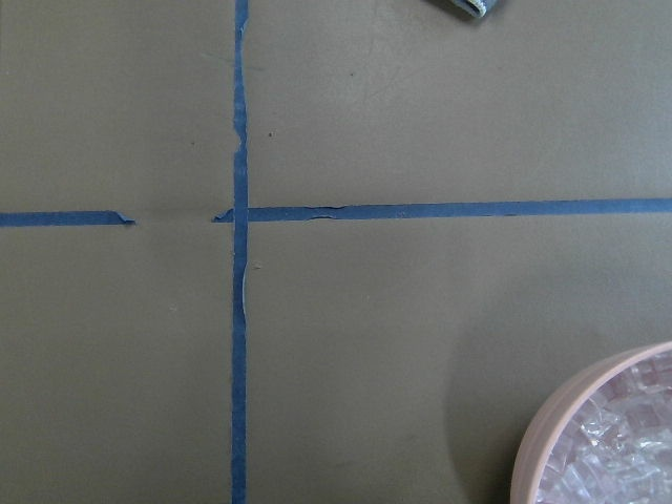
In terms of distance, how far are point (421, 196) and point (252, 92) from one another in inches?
5.64

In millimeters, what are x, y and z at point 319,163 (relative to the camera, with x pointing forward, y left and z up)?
(347, 13, 62)

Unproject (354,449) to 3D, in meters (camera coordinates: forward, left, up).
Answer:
(0.326, -0.011, -0.134)

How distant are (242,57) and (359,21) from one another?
0.091 metres

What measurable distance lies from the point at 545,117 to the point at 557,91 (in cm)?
2.1

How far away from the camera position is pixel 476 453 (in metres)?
0.327

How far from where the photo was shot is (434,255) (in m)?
0.341

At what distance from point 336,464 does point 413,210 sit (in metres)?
0.181

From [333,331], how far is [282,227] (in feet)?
0.264

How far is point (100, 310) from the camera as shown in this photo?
0.334 meters

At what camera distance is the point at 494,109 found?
0.353 m

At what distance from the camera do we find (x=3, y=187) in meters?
0.342

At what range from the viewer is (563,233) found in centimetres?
34.4

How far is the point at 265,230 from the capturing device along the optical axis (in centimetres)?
34.1

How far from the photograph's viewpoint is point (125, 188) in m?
0.343

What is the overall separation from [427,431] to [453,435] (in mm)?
17

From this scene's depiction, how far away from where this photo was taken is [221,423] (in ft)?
1.073

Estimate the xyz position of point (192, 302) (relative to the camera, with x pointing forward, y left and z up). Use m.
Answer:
(0.335, 0.100, -0.036)
